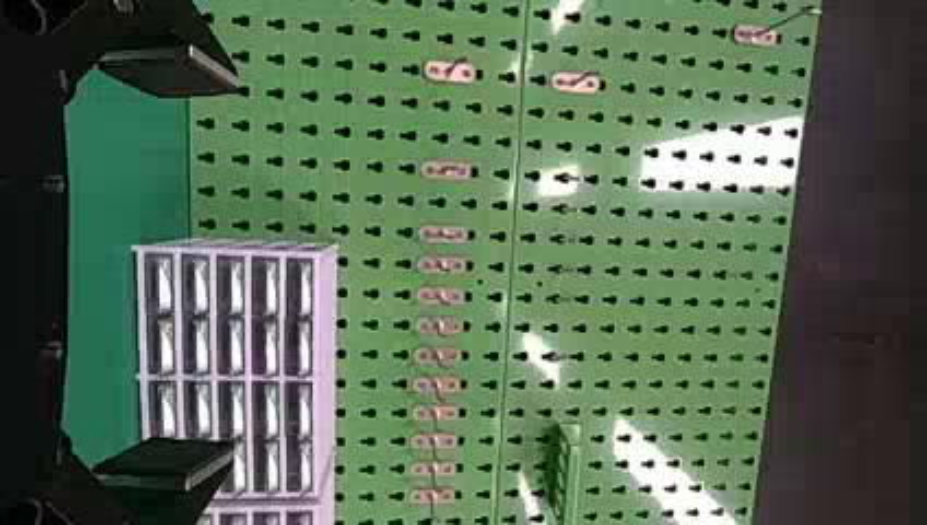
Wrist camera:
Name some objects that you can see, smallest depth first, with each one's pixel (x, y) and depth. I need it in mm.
- white drawer organizer: [237, 337], 583 mm
- green pegboard: [543, 215], 766 mm

